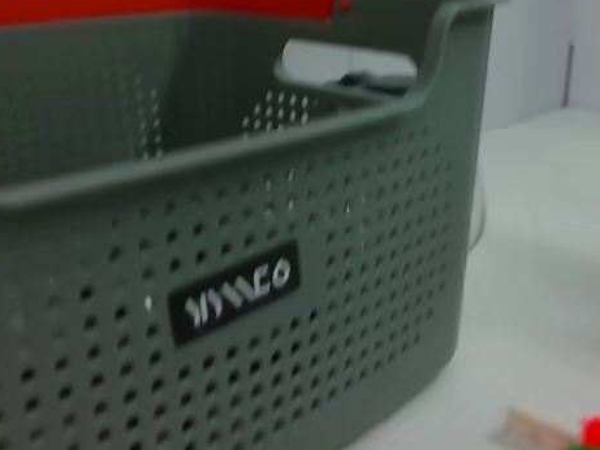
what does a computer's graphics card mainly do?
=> it mainly handles drawing images and video for the screen.
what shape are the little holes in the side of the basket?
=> they're small and round.
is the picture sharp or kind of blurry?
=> it's pretty blurry, with soft edges all over.
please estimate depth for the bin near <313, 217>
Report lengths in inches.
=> 12
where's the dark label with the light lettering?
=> on the side of the basket
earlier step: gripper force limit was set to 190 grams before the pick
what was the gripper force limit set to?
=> it was set to 190 grams.
